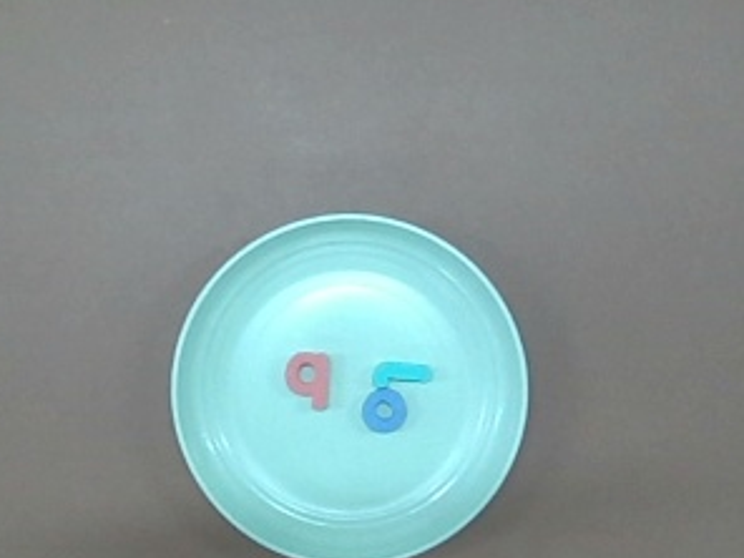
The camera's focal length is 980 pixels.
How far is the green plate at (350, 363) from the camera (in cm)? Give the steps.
True span ≈ 19.6 cm
Edges: (191, 311), (506, 469)
Span in pixels = sqrt((506 - 191)^2 + (469 - 311)^2) = 352 px
Distance = focal length * true span / span in pixels = 980 * 19.6 / 352 = 54.6 cm
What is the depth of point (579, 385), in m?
0.562
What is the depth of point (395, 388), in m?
0.559
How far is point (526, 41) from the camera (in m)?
0.543
